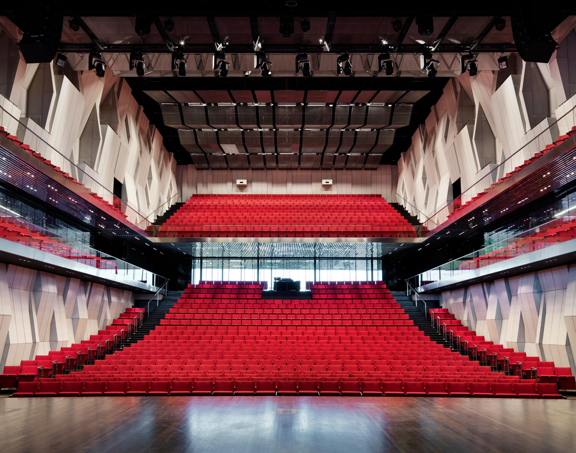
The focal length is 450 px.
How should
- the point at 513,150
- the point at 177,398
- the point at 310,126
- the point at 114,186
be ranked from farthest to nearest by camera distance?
the point at 310,126, the point at 114,186, the point at 513,150, the point at 177,398

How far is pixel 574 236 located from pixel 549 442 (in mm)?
4822

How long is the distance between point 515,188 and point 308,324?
7.85 metres

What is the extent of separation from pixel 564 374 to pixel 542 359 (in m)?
1.05

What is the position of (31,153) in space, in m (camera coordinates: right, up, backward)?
(-5.57, 1.58, -9.77)

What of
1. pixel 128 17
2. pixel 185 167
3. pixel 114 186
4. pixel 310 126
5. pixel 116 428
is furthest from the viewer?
pixel 185 167

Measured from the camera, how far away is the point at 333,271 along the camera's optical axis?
73.6 feet

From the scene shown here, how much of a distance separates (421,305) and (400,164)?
876cm

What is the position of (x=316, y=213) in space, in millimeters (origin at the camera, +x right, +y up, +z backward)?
(1288, 570, -20484)

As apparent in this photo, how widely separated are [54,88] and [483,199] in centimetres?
1211

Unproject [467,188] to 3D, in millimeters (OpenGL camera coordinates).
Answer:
(6072, 1286, -15180)

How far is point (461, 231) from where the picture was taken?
50.3ft

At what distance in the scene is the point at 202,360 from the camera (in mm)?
11414

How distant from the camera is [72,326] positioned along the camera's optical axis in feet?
43.2

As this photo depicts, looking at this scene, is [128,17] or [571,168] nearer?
[571,168]

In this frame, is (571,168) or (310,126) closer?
(571,168)

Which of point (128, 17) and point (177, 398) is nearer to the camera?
point (177, 398)

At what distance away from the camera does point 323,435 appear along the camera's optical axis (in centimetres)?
590

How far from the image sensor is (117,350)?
13.4 metres

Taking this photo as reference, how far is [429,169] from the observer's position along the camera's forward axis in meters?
18.9

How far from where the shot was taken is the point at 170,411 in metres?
7.41

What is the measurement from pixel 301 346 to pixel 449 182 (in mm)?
8558

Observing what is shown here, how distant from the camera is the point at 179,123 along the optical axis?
18688 millimetres
